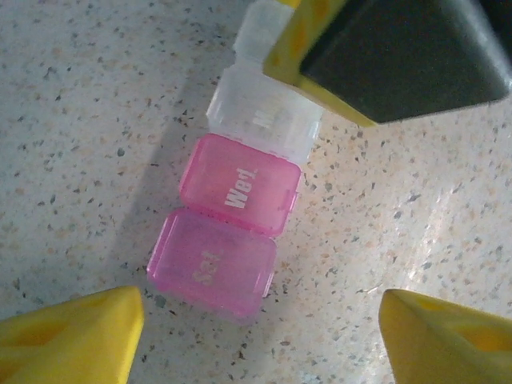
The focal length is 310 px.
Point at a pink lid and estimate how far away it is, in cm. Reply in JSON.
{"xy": [235, 183], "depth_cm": 11.0}
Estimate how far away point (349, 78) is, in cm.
7.6
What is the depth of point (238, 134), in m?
0.115
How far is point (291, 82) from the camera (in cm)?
8.4
